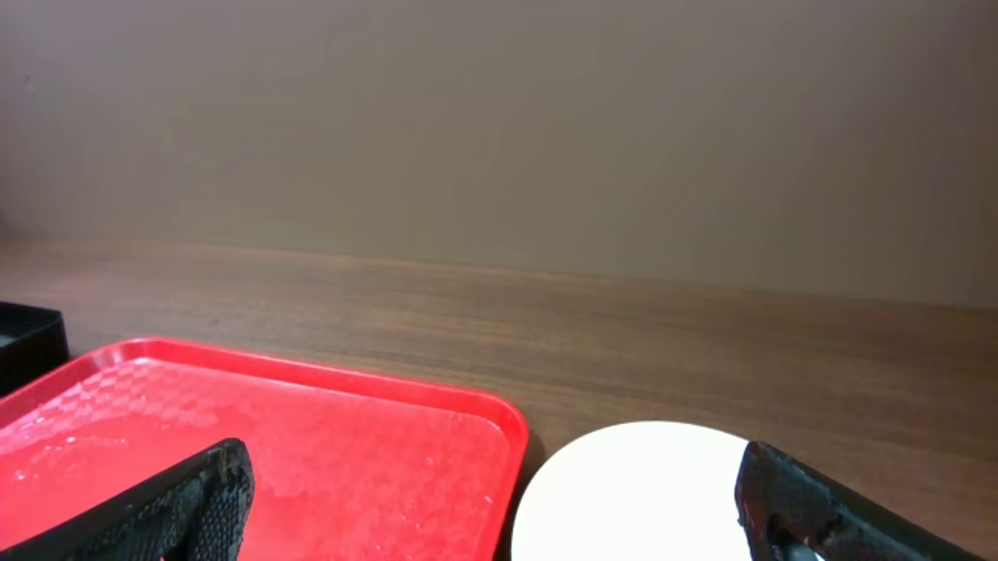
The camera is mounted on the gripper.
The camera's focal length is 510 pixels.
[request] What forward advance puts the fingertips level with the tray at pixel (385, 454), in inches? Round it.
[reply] approx. 8 in
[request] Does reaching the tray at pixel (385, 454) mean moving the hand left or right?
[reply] left
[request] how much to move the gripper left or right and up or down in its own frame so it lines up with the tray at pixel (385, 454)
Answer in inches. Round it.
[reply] 3 in to the left, then 7 in down
